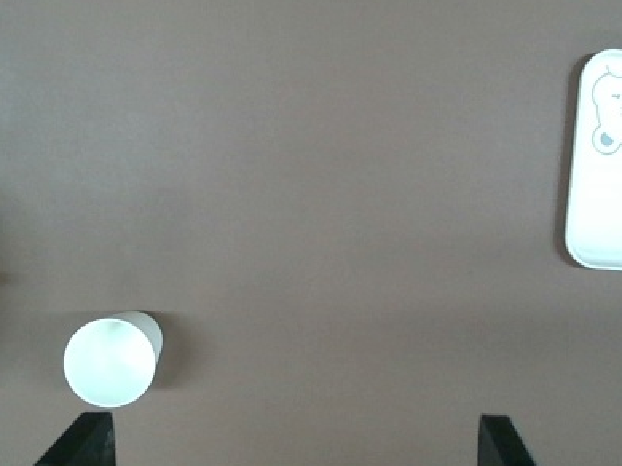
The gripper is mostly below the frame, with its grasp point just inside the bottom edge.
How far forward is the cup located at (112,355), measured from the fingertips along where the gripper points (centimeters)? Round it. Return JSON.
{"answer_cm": 35}

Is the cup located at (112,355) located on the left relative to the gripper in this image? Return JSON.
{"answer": true}

